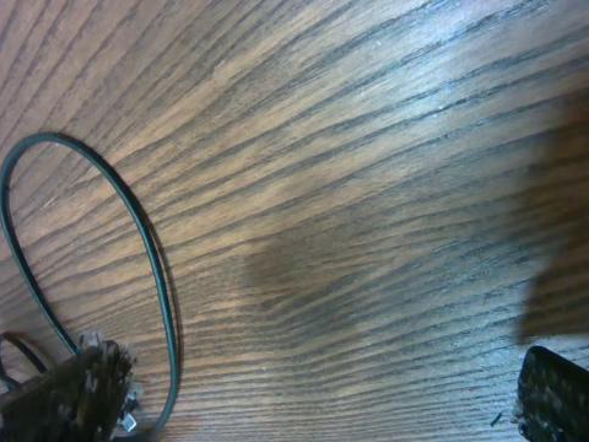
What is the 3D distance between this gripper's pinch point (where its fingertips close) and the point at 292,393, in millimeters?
65

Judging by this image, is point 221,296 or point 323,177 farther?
point 221,296

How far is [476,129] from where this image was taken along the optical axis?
9.1 centimetres

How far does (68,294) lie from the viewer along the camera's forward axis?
202 mm

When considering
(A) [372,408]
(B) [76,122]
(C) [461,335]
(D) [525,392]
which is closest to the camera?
(D) [525,392]

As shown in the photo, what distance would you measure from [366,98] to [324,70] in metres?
0.014

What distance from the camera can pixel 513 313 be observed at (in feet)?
0.329

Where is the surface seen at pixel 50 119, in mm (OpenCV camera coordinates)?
(-95, -40, 164)

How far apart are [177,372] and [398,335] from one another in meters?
0.107

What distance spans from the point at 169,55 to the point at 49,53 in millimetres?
58

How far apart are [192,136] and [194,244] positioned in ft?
0.130

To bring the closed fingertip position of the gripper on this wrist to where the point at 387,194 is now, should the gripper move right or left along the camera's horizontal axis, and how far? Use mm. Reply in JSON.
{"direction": "right", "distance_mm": 17}

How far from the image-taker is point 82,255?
186 millimetres

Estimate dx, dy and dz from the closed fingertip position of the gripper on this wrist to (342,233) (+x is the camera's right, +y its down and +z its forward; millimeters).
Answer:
(6, -31, 23)

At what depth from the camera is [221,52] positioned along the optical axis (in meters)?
0.117

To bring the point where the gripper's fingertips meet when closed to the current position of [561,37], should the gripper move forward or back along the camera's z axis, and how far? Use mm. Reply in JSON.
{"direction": "back", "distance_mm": 17}

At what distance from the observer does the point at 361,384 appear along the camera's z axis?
0.134m

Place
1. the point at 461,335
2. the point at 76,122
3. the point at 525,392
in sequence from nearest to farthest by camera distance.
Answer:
the point at 525,392
the point at 461,335
the point at 76,122

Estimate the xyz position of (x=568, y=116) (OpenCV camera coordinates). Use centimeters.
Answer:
(5.9, -2.3, 8.1)

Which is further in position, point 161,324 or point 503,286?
point 161,324

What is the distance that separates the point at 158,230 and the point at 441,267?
0.104 m

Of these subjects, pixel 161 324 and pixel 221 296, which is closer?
pixel 221 296

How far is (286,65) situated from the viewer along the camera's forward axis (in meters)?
0.109

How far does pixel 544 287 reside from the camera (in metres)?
0.095

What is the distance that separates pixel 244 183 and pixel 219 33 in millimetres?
44

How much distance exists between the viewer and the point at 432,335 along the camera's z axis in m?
0.114

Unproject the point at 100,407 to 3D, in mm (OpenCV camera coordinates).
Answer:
(-40, 39, 86)
